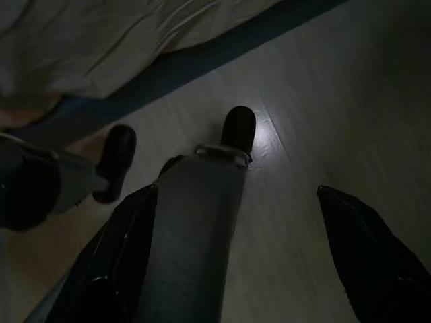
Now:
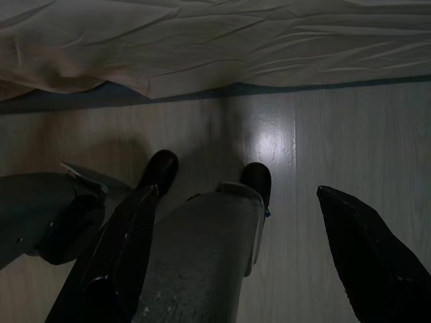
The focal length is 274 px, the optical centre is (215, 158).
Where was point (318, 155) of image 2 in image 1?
[272, 90]
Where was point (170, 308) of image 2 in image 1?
moved
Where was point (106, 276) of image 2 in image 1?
on the gripper
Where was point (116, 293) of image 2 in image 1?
on the gripper
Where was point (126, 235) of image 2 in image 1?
on the gripper
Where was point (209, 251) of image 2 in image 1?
moved
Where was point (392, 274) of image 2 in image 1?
on the gripper
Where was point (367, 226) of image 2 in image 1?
on the gripper
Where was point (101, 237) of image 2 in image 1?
on the gripper
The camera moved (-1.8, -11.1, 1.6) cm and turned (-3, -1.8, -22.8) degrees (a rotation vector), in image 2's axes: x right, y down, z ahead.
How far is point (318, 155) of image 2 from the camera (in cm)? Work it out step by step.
Same point in image 1: (272, 90)
Lens distortion: small
Corrected for the turn = (272, 90) rotated by (3, 1.8, 22.8) degrees = (307, 104)
Parallax in y = 104 - 155 = -51 px
Pixels from centre = 104 - 158 = -54 px
Depth = (focal length · move down - pixels from centre · move ahead) / parallax = (274 · (-11.1) - (-54) · 1.6) / (-51) = (-3041.4 - (-86.4)) / (-51) = -2955 / (-51) = 57.9 cm
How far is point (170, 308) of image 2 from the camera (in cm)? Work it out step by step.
Same point in image 1: it moved, so can't triangulate
Estimated depth ≈ 10.8 cm
